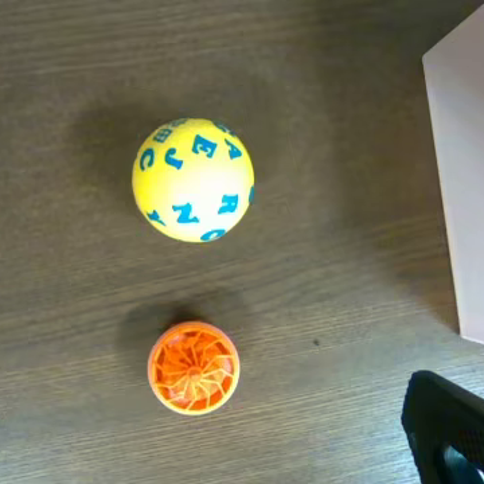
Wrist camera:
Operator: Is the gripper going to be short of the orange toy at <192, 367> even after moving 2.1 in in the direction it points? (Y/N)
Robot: Y
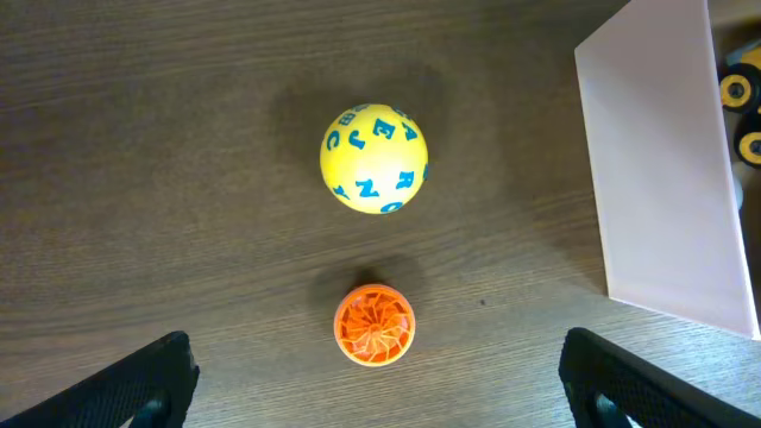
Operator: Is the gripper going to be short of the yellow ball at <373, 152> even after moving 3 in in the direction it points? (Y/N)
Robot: Y
